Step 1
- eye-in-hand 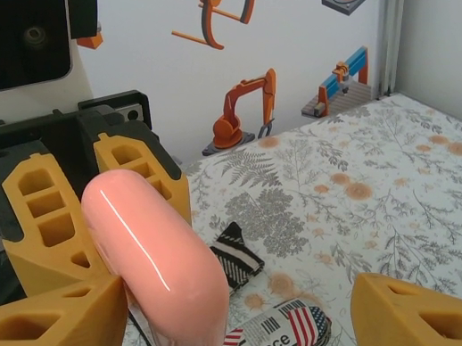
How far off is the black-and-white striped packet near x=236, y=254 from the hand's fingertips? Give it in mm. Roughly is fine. 373 millimeters
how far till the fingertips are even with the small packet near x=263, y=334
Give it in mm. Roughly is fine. 166 millimeters
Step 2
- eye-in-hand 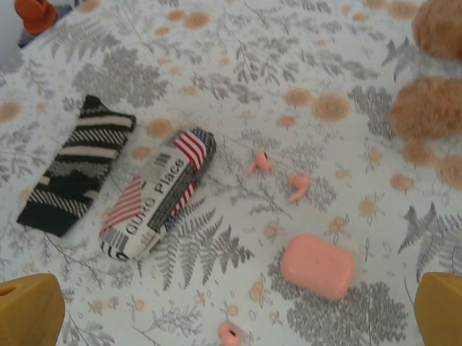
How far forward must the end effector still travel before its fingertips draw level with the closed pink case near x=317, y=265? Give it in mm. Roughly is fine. 161 millimeters
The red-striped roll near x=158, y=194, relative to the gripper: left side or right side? left
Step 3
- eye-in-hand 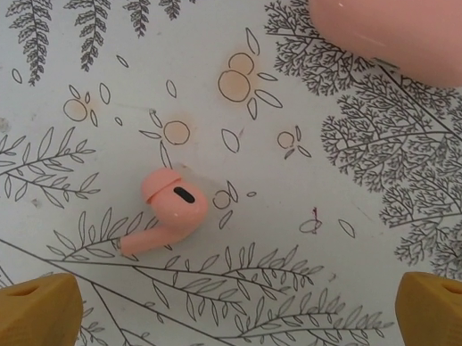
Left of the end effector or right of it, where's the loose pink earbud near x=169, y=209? left
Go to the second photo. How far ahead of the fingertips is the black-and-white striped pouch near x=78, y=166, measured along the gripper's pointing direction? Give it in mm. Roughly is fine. 296 millimeters
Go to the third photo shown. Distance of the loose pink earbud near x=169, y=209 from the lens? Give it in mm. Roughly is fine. 103 millimeters
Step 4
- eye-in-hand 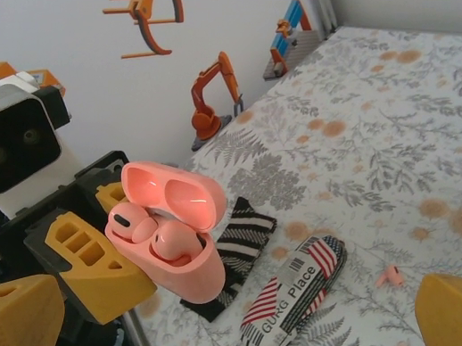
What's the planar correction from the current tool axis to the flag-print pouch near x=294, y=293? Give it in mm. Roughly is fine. 63 millimeters to the right / 230 millimeters down
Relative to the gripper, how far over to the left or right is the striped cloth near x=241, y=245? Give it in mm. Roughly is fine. 5 millimeters to the right
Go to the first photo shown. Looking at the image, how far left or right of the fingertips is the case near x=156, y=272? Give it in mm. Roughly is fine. 20 millimeters to the left
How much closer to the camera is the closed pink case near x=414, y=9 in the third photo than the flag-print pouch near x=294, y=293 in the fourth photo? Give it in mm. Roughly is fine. 294 millimeters
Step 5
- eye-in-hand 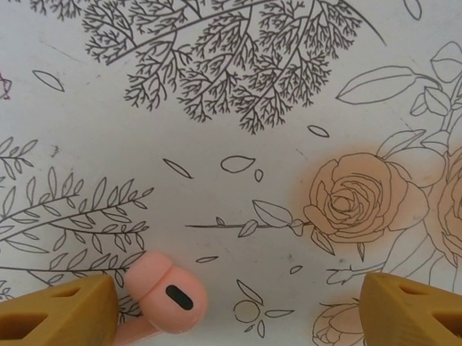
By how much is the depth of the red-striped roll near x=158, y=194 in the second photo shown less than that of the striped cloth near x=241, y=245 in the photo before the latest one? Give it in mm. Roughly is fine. 155 millimeters
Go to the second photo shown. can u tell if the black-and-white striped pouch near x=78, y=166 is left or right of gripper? left
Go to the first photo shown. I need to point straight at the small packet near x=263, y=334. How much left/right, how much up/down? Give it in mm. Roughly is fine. 25 millimeters to the right / 231 millimeters down
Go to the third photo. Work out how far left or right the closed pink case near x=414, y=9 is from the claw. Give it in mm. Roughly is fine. 49 millimeters to the right
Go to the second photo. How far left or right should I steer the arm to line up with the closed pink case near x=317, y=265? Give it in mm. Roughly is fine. 67 millimeters to the right
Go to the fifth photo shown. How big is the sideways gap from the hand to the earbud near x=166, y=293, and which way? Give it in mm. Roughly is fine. 18 millimeters to the left
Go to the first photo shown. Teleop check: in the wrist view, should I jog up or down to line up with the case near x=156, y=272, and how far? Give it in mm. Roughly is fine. 12 millimeters up
